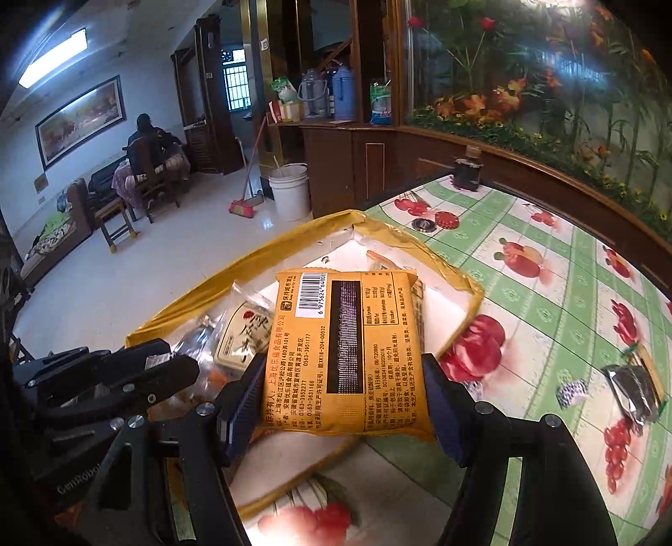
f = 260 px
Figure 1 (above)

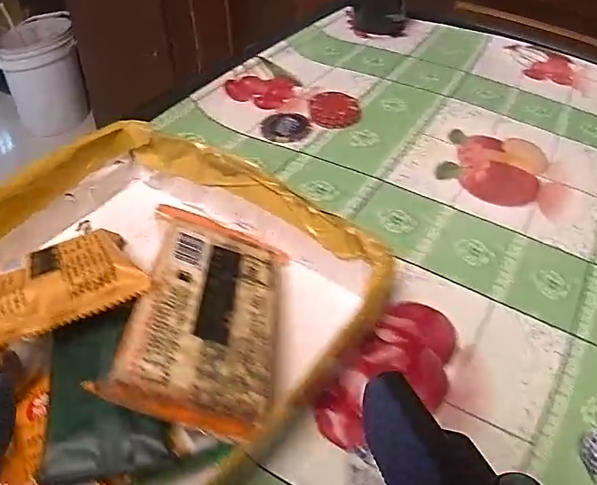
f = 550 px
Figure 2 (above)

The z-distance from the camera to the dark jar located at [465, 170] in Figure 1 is 44 centimeters.
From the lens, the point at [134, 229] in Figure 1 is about 212 centimeters away.
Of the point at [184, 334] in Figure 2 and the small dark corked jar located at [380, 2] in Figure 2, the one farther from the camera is the small dark corked jar located at [380, 2] in Figure 2.
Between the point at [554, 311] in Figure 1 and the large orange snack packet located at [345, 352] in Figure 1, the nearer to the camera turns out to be the large orange snack packet located at [345, 352] in Figure 1.
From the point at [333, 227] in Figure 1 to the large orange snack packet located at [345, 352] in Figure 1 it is 21 centimeters.
